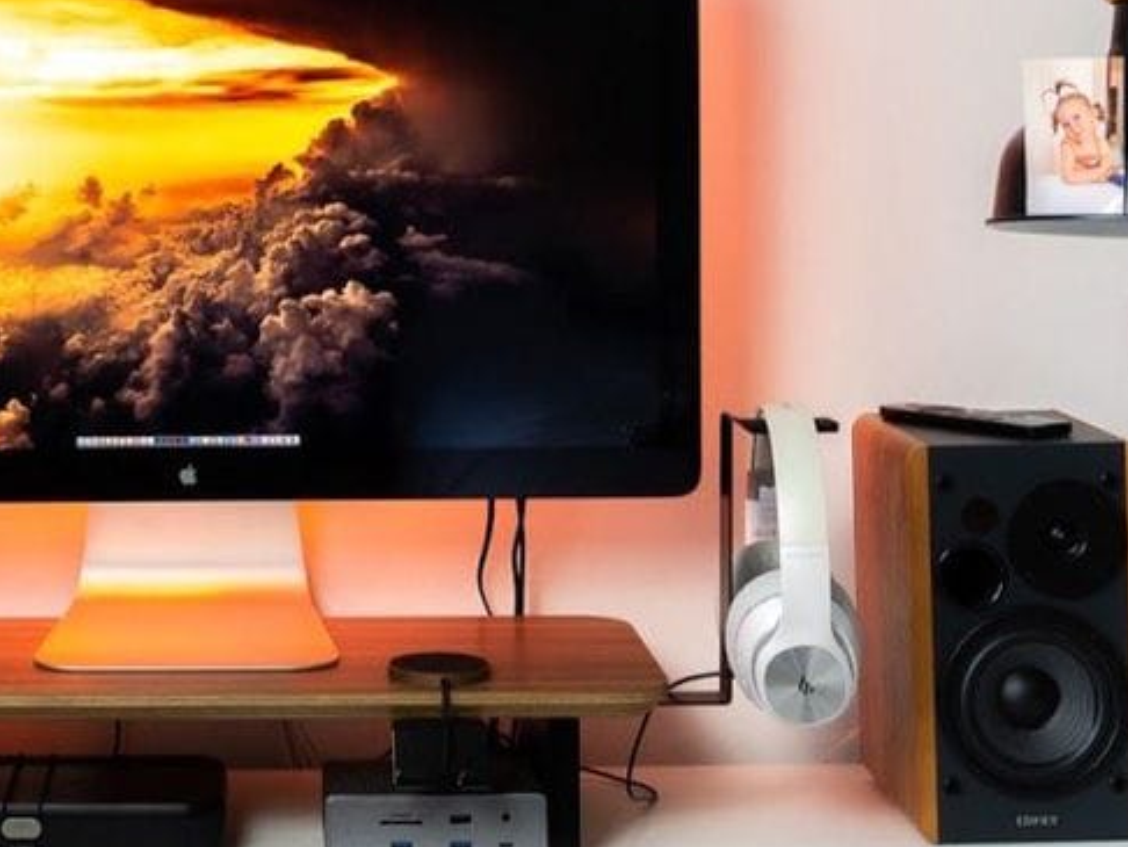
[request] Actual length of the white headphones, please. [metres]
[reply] 0.18m
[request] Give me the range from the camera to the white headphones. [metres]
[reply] 1.69m
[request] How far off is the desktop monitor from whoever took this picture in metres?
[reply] 1.79m
